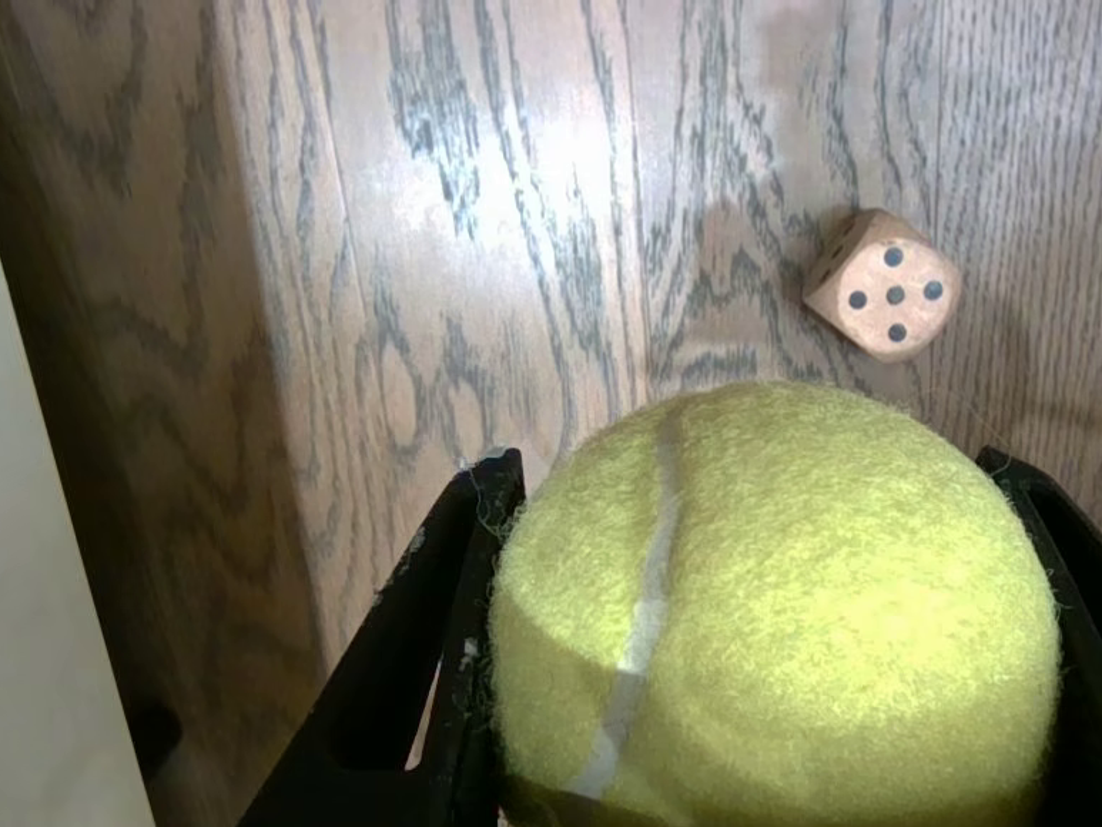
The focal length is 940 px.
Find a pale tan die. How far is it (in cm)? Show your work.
Pixel: (880, 290)
Edge pixels: (832, 244), (940, 331)
Size in the image = √((940 − 832)² + (331 − 244)²) = 139 px
True size ≈ 5.6 cm
Depth = focal length × true size ÷ size in the image = 940 × 5.6 ÷ 139 = 37.9 cm
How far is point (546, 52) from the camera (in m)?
0.380
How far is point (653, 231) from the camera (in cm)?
40.8
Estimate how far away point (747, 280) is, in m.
0.417
